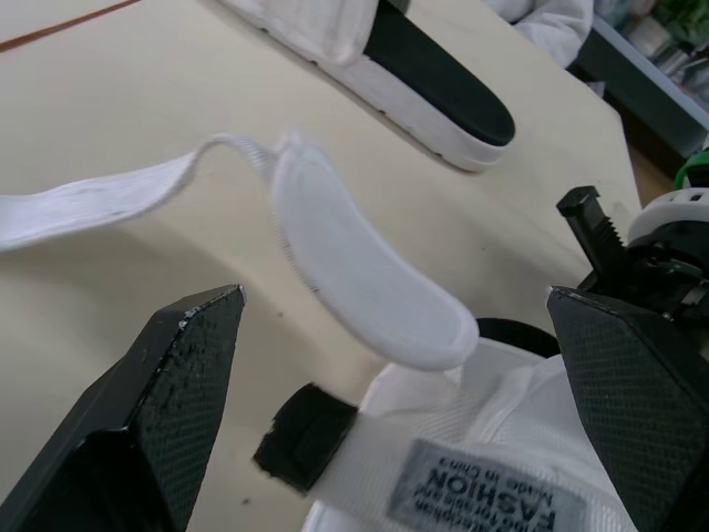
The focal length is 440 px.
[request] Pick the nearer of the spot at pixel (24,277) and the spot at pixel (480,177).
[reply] The spot at pixel (24,277).
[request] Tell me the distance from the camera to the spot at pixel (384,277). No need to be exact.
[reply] 122 mm.
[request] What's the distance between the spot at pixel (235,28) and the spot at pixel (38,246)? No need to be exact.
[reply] 178 mm.
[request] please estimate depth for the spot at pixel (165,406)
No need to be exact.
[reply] 63 mm.
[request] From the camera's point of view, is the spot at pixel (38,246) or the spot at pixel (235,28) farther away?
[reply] The spot at pixel (235,28).
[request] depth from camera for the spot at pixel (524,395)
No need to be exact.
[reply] 131 mm.
